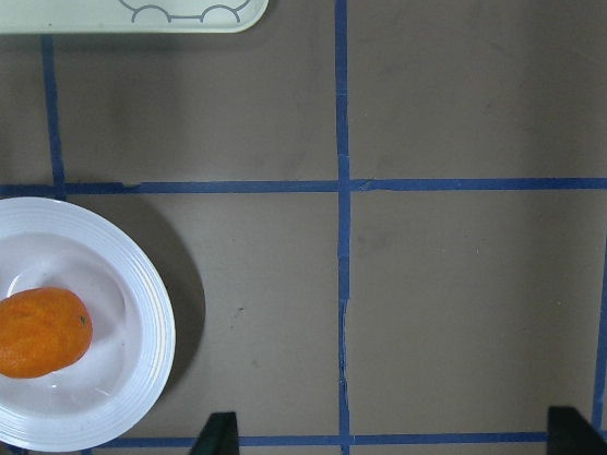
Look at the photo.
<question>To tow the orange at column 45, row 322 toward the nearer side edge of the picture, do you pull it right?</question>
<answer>no</answer>
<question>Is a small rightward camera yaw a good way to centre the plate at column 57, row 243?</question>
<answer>no</answer>
